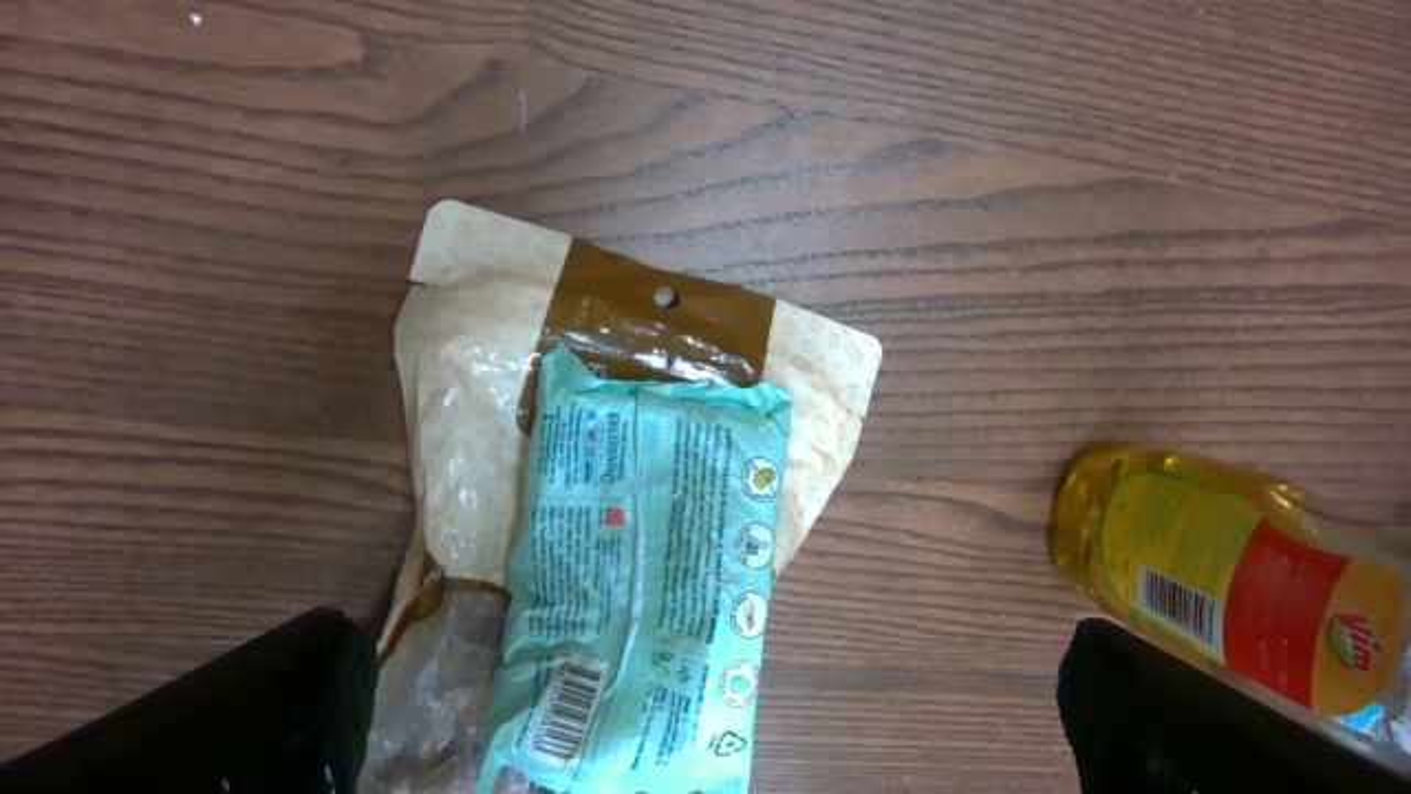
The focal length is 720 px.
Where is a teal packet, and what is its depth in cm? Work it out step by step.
Pixel: (620, 715)
Opposite edges: (510, 568), (768, 598)
Size in pixels = sqrt((768 - 510)**2 + (598 - 568)**2) = 260 px
Physical size ~ 7.3 cm
Depth = focal length * physical size / size in pixels = 720 * 7.3 / 260 = 20.2 cm
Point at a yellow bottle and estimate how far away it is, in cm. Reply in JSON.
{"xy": [1193, 543], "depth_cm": 22.2}
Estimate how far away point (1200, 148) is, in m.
0.261
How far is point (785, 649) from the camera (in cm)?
26.2
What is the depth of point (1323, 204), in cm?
27.3
